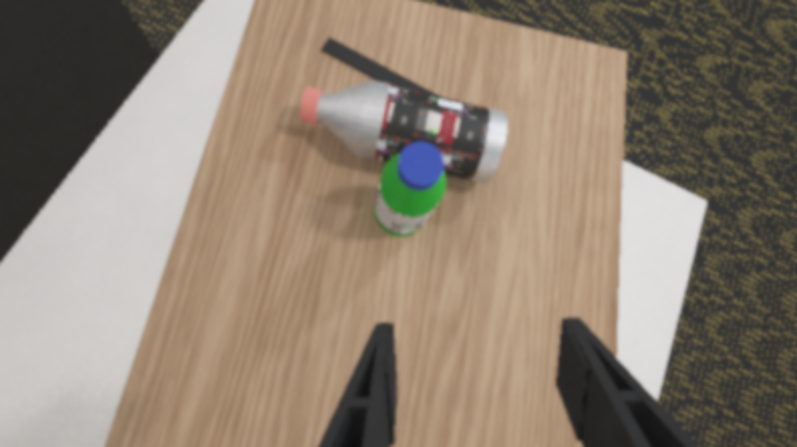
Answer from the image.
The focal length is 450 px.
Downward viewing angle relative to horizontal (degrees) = 76
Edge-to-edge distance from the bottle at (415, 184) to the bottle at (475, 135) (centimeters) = 0.9
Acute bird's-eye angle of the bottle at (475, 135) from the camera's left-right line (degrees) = 11
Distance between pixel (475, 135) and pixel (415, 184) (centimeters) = 10.5
